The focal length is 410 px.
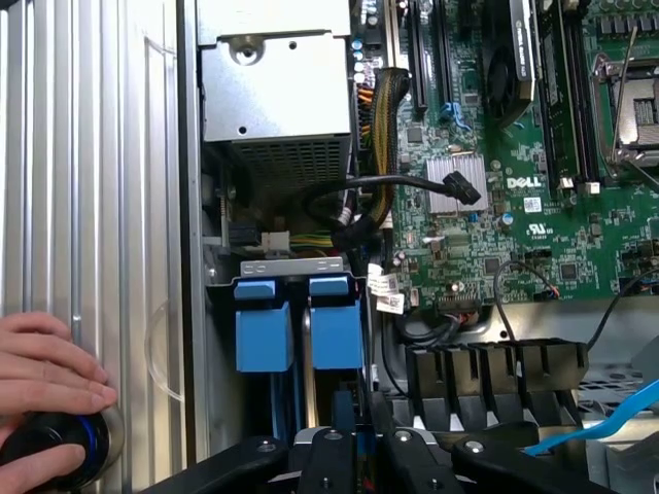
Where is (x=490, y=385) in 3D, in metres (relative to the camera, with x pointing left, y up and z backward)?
(-0.093, -0.077, -0.232)

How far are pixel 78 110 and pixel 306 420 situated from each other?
341mm

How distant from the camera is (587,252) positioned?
1.031 feet

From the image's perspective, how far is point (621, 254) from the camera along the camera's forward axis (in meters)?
0.314

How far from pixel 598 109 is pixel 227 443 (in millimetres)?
360

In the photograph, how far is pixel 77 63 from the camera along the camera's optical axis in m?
0.360

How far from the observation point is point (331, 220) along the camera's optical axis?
31.0cm

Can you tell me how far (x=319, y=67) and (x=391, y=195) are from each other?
3.67 inches

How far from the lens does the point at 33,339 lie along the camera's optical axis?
292 millimetres

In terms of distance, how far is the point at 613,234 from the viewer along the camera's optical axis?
1.035 feet

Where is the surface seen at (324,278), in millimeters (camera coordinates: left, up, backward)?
(2, -11, -174)

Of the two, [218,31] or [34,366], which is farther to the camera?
[34,366]

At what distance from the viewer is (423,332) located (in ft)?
1.040

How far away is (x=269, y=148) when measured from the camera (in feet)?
0.603

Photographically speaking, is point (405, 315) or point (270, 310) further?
point (405, 315)

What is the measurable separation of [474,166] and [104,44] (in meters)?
0.341

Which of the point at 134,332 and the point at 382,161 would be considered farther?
the point at 134,332

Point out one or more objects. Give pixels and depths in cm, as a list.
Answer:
- ribbed panel (94, 185): 35.0 cm
- green motherboard (515, 206): 31.8 cm
- grey power-supply box (276, 108): 17.4 cm
- black knob (46, 446): 27.5 cm
